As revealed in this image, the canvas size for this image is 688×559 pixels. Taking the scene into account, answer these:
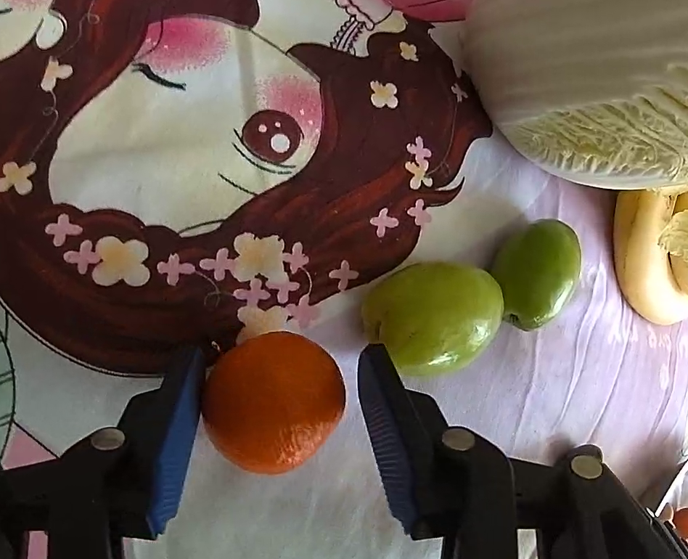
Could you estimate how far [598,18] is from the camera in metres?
0.113

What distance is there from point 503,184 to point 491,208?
1.5 centimetres

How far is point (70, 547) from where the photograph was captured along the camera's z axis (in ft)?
0.157

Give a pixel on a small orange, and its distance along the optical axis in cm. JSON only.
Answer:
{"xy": [274, 402], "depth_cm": 10.4}

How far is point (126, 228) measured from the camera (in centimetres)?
12.2

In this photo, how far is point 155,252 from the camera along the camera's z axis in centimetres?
12.6

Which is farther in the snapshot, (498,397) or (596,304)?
(596,304)

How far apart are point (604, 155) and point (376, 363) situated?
0.123 meters

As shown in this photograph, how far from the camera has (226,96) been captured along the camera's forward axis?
13.6cm

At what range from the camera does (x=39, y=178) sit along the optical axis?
11.0 cm

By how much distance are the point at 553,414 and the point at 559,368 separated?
0.074ft

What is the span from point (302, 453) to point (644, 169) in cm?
15.9

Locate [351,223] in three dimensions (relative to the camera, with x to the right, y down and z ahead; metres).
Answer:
(0.003, -0.019, 0.155)

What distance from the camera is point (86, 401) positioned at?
111 millimetres

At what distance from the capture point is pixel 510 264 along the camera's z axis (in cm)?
16.9

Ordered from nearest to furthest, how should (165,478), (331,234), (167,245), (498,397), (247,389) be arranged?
(165,478), (247,389), (167,245), (331,234), (498,397)

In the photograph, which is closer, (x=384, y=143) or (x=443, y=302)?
(x=443, y=302)

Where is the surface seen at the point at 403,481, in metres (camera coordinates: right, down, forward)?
(0.013, 0.039, 0.080)
